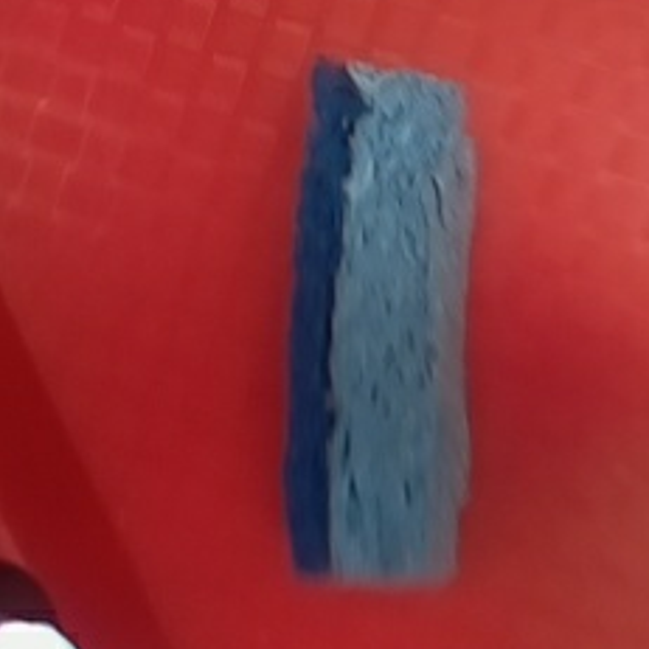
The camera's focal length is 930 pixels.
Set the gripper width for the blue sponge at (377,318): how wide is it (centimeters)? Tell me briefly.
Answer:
2.4 centimetres, roughly.
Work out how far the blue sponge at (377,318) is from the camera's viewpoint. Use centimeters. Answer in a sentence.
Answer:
I'd estimate 11.9 centimetres.
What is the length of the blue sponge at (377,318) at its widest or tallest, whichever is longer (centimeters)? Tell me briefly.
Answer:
About 6.5 centimetres, I think.
